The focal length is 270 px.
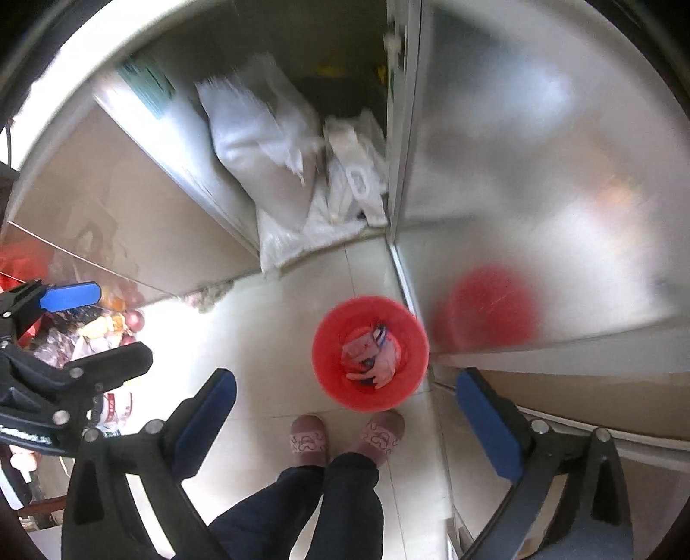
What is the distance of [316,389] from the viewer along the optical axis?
701 mm

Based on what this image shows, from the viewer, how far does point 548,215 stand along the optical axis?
118mm

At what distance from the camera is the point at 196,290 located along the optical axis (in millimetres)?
773

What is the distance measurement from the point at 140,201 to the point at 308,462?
705mm

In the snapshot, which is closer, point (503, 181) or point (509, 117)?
point (509, 117)

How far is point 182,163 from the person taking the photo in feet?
1.06

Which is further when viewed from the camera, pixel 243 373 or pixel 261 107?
pixel 243 373

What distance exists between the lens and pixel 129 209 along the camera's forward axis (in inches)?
12.77

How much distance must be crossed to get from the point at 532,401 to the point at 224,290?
835 mm

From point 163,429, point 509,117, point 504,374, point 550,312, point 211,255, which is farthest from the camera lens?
point 211,255

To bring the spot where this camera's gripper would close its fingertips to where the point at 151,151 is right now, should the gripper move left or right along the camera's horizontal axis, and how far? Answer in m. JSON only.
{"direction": "left", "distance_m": 0.272}

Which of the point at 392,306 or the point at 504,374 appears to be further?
the point at 392,306

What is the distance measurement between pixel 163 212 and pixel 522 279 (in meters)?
0.52

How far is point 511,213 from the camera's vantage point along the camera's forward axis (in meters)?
0.16

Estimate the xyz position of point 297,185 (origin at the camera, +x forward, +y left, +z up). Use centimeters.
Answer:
(52.2, 10.6, 23.2)

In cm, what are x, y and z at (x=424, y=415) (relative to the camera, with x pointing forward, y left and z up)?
(64.0, -21.1, -33.0)

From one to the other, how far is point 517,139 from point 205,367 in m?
0.91

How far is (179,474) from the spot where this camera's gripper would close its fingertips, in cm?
9.4

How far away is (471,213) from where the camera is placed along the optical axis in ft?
0.75

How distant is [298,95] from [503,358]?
1.735 ft

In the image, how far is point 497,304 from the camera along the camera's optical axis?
0.22 meters

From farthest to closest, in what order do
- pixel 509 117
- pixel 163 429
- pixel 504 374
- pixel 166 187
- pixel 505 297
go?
1. pixel 166 187
2. pixel 504 374
3. pixel 505 297
4. pixel 509 117
5. pixel 163 429

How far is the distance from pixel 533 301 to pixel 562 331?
0.118 feet

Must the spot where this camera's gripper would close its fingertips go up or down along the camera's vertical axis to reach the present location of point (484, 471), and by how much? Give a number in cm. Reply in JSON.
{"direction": "down", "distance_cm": 25.5}

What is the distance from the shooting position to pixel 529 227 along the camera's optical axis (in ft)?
0.47

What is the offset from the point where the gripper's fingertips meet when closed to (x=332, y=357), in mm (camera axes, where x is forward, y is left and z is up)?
(485, 35, -115)

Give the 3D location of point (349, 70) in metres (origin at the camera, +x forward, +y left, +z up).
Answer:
(0.351, -0.004, 0.404)
